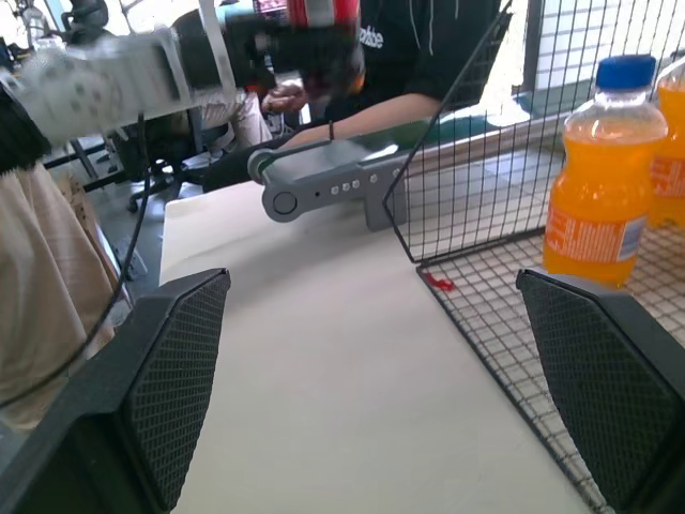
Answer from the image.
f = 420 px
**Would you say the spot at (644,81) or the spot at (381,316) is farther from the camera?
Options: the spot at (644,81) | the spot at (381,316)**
the spot at (381,316)

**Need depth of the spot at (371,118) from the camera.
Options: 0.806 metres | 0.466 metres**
0.806 metres

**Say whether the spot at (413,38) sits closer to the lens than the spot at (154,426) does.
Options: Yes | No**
No

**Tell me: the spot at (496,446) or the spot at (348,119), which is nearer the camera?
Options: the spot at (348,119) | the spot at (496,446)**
the spot at (496,446)

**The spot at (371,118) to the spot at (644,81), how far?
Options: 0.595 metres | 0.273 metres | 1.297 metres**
0.595 metres

